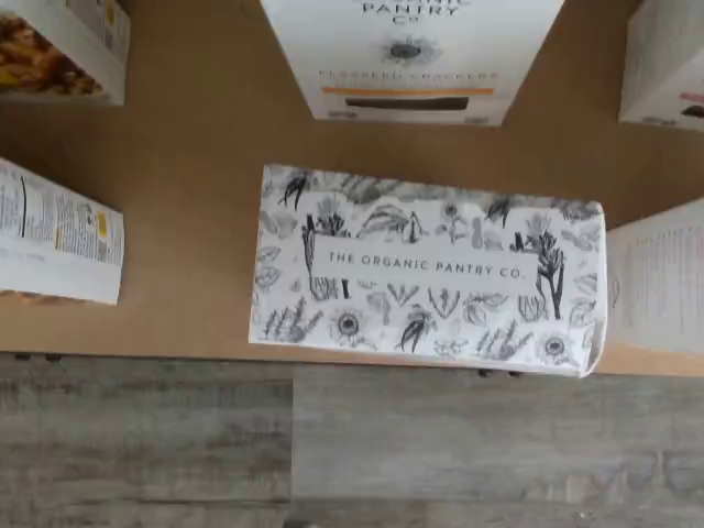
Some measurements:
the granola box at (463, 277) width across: 6.0 cm
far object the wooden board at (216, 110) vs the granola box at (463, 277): the wooden board
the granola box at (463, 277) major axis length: 12.0 cm
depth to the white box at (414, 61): 31.4 cm
